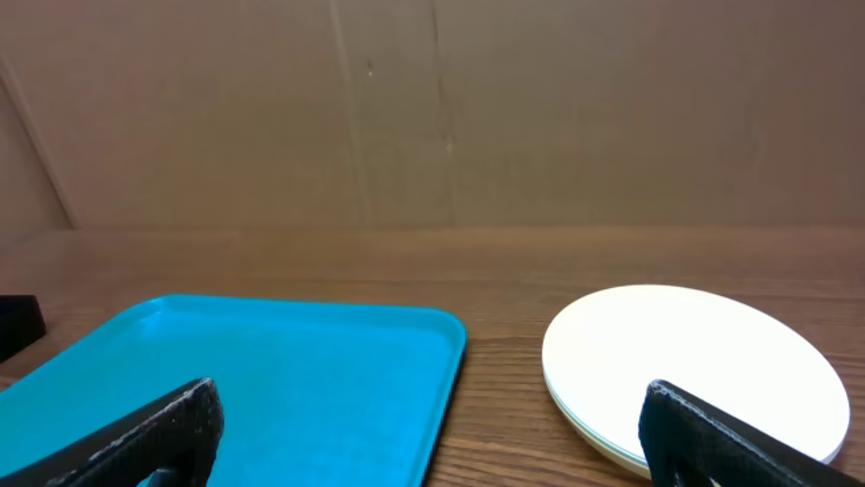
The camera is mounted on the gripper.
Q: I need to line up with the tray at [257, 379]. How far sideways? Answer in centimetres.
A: For the tray at [257, 379]: 15cm to the left.
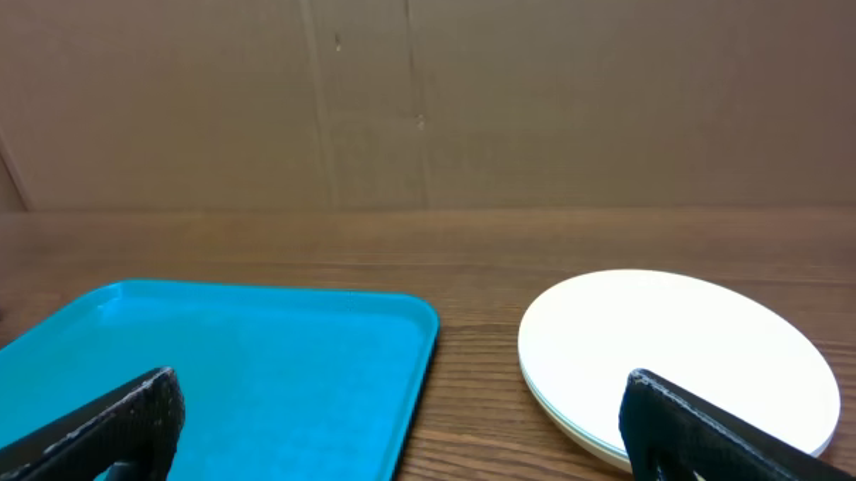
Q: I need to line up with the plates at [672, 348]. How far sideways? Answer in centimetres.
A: For the plates at [672, 348]: 20cm to the right.
